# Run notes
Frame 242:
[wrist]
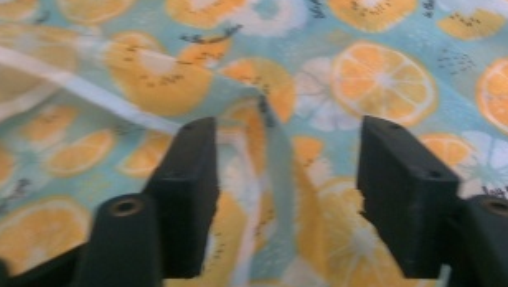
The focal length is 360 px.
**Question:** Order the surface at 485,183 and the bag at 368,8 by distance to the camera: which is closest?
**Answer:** Closer: the surface at 485,183

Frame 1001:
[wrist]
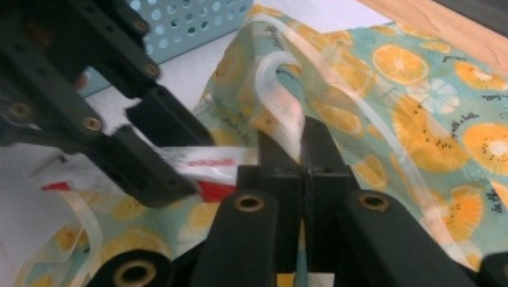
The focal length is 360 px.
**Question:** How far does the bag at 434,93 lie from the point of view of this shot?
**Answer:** That's 30.0 centimetres.

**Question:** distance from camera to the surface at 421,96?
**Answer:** About 30.0 centimetres from the camera.

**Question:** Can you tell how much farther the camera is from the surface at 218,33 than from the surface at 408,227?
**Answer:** Close to 29.5 centimetres.

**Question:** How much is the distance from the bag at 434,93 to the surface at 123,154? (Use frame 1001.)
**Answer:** Estimated: 26.8 centimetres.

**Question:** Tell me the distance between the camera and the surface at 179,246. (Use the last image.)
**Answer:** Depth: 22.8 centimetres.

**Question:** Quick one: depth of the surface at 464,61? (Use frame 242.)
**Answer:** It's about 17.1 centimetres away.

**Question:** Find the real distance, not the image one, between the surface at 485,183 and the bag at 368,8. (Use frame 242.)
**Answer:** That's roughly 10.6 centimetres.

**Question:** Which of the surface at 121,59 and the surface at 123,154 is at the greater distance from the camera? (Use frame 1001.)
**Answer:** The surface at 121,59 lies farther out.

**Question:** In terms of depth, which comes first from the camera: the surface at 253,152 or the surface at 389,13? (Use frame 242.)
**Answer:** That's the surface at 253,152.

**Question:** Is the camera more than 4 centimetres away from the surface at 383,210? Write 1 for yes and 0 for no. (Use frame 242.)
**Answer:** 1

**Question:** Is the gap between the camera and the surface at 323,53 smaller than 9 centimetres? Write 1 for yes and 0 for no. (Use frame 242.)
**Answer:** 0

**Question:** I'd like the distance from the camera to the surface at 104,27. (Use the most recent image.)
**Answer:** 14.5 centimetres or so.

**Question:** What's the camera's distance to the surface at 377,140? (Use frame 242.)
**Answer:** The surface at 377,140 sits about 8.8 centimetres away.

